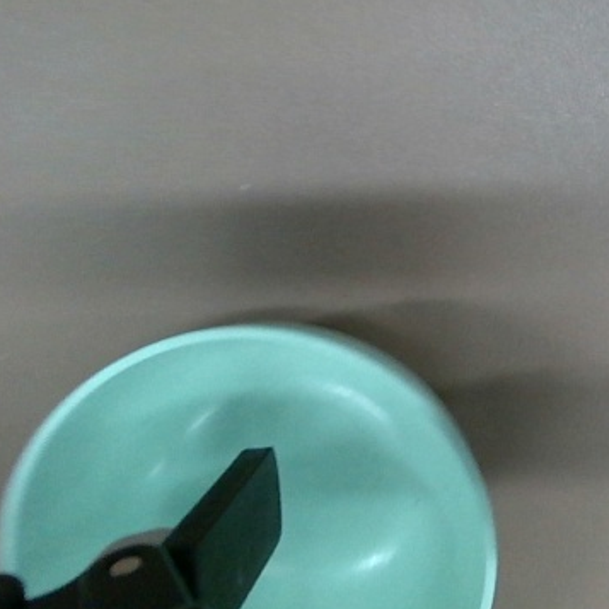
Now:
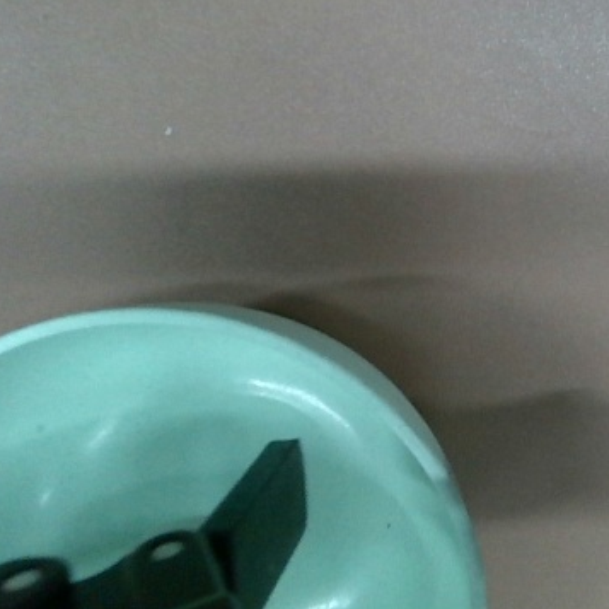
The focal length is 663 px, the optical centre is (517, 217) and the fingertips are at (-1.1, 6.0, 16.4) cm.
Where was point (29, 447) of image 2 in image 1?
[142, 436]
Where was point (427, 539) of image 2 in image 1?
[448, 511]
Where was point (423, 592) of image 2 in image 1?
[445, 554]
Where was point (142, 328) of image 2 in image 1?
[225, 342]
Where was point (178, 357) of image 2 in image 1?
[255, 363]
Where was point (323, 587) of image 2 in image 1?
[367, 546]
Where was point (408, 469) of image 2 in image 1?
[434, 456]
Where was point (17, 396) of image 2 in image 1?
[131, 399]
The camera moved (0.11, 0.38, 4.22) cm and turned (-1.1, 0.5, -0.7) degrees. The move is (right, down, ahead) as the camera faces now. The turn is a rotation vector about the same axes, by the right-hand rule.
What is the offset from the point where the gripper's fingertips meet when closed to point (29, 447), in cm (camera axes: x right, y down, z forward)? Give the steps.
In image 1: (142, 436)
Lens distortion: small
Without the rotation = (142, 436) rotated by (1.1, -0.5, 0.7) degrees = (134, 418)
Shift in x = 134 − 29 = 105 px
Pixels from centre = 134 − 517 = -383 px
Depth = (focal length × move right − pixels from centre × move ahead) ÷ shift = (663 × 0.11 − (-383) × 4.22) ÷ 105 = (72.93 − (-1616.26)) ÷ 105 = 1689.19 ÷ 105 = 16.1 cm
Right of the camera ≈ -12.0 cm
Down from the camera ≈ 5.7 cm
Offset = (right, down, depth) − fingertips = (-12.0, 5.7, 16.1) − (-1.1, 6.0, 16.4) = (-10.9, -0.3, -0.3) cm
If I closed now, would that point be between the fingertips? no
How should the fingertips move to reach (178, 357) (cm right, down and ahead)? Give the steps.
In image 1: (255, 363)
Lens distortion: small
Without the rotation = (255, 363) rotated by (1.1, -0.5, 0.7) degrees = (248, 347)
Shift in x = 248 − 178 = 70 px
Pixels from centre = 248 − 517 = -269 px
Depth = (focal length × move right − pixels from centre × move ahead) ÷ shift = (663 × 0.11 − (-269) × 4.22) ÷ 70 = (72.93 − (-1135.18)) ÷ 70 = 1208.11 ÷ 70 = 17.3 cm
Right of the camera ≈ -9.0 cm
Down from the camera ≈ 3.7 cm
Offset = (right, down, depth) − fingertips = (-9.0, 3.7, 17.3) − (-1.1, 6.0, 16.4) = (-7.9, -2.3, 0.9) cm
If I closed now, would that point be between the fingertips? no
